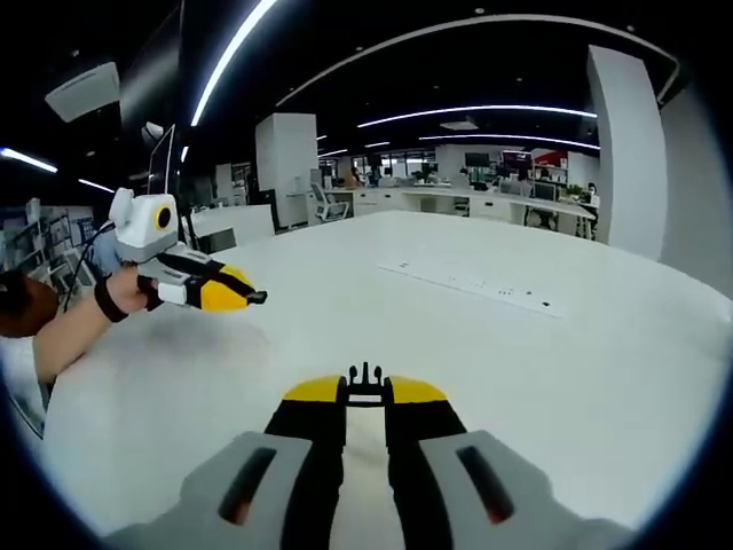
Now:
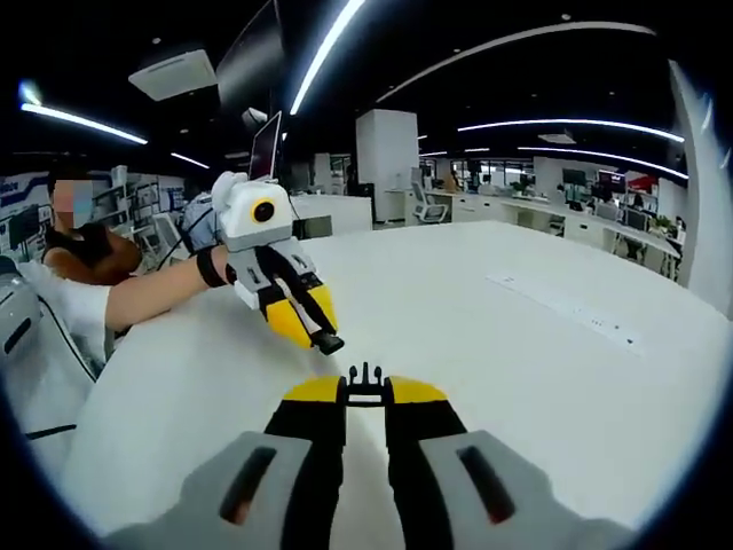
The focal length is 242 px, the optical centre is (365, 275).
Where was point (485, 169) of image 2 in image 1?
[385, 162]
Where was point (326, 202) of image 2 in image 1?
[228, 214]
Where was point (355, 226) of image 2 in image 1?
[258, 234]
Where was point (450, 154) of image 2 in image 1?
[350, 151]
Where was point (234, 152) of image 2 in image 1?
[138, 173]
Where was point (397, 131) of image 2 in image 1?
[297, 133]
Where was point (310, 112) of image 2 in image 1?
[211, 123]
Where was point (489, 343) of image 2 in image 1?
[388, 334]
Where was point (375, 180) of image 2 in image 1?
[275, 186]
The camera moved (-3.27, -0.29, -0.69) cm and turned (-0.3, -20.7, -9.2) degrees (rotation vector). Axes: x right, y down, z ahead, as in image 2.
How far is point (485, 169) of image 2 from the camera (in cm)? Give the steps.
Same point in image 1: (385, 162)
Lens distortion: too large to triangulate
Estimated depth ≈ 494.7 cm
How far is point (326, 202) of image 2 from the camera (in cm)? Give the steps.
Same point in image 1: (228, 214)
Lens distortion: too large to triangulate
Estimated depth ≈ 203.8 cm
